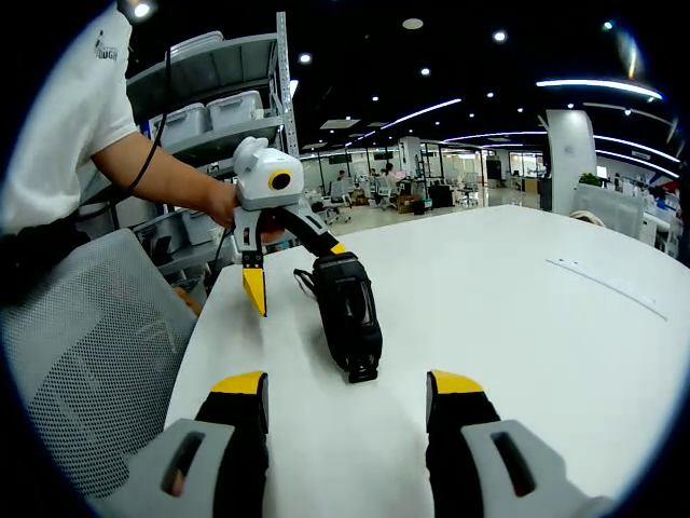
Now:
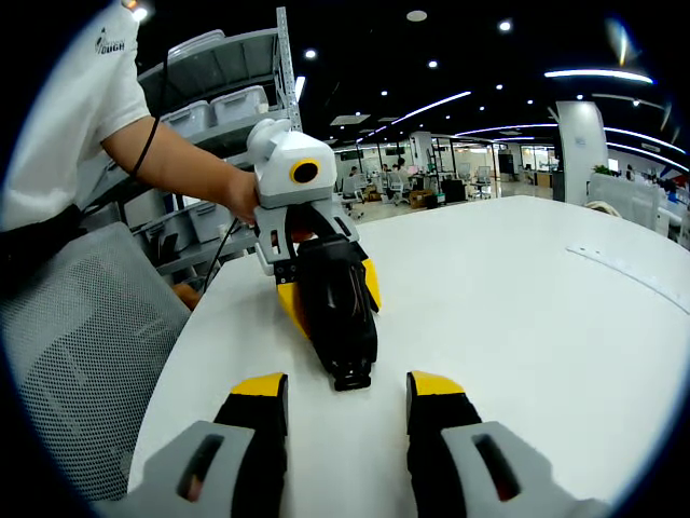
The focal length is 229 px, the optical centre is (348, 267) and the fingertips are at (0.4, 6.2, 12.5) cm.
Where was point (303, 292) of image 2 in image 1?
[321, 302]
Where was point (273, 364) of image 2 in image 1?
[284, 361]
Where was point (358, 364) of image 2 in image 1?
[367, 360]
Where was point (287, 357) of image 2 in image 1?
[299, 355]
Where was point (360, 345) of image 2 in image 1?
[369, 345]
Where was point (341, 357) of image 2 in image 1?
[350, 355]
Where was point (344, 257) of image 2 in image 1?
[356, 274]
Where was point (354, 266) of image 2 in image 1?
[364, 281]
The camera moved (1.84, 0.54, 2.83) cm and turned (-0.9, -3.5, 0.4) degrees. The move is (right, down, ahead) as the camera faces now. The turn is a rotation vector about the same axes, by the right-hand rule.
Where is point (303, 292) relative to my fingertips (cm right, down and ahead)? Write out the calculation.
Match in image 1: (321, 302)
Lens distortion: small
Without the rotation = (321, 302) rotated by (0.9, 3.5, -0.4) degrees = (335, 298)
Parallax in x = 335 - 303 = 32 px
Pixels from centre = 335 - 348 = -13 px
Depth = (focal length * move right - pixels from centre * move ahead) / parallax = (229 * 1.84 - (-13) * 2.83) / 32 = (421.36 - (-36.79)) / 32 = 458.15 / 32 = 14.3 cm
Right of the camera = (x - centre x) * depth / focal length = (303 - 348) * 14.3 / 229 = -2.8 cm
Down from the camera = (y - centre y) * depth / focal length = (292 - 267) * 14.3 / 229 = 1.6 cm
Offset = (right, down, depth) - fingertips = (-2.8, 1.6, 14.3) - (0.4, 6.2, 12.5) = (-3.2, -4.6, 1.8) cm
Between the fingers? no
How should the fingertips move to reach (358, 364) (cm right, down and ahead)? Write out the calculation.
Match in image 1: (367, 360)
Lens distortion: small
Without the rotation = (367, 360) rotated by (0.9, 3.5, -0.4) degrees = (382, 356)
Parallax in x = 382 - 358 = 24 px
Pixels from centre = 382 - 348 = 34 px
Depth = (focal length * move right - pixels from centre * move ahead) / parallax = (229 * 1.84 - 34 * 2.83) / 24 = (421.36 - 96.22) / 24 = 325.14 / 24 = 13.5 cm
Right of the camera: about 0.6 cm
Down from the camera: about 6.1 cm
Offset = (right, down, depth) - fingertips = (0.6, 6.1, 13.5) - (0.4, 6.2, 12.5) = (0.2, -0.1, 1.0) cm
Between the fingers? maybe
